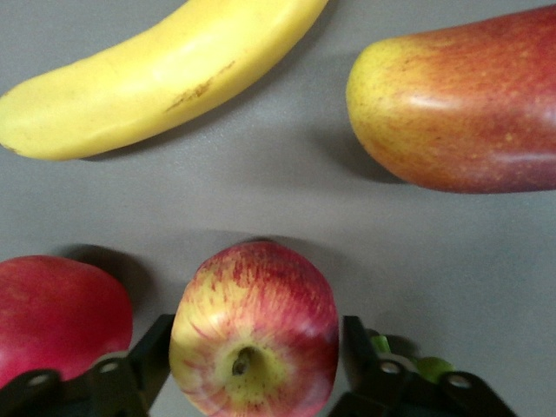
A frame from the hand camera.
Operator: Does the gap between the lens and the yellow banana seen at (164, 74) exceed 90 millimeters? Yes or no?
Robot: Yes.
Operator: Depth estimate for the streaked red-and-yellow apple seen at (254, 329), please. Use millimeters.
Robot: 118 millimeters.
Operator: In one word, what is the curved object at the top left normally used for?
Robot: Eating
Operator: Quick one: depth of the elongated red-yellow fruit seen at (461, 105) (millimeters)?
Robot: 107 millimeters.
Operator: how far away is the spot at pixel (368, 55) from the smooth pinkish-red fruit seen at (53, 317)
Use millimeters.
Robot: 158 millimeters.
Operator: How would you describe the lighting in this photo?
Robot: Fairly even, with soft shadows
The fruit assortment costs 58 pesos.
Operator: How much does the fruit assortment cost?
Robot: 58 pesos
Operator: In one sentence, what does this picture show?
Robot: Several pieces of fruit, including a banana and an apple, lie on a grey surface with black gripper fingers at the bottom edge.
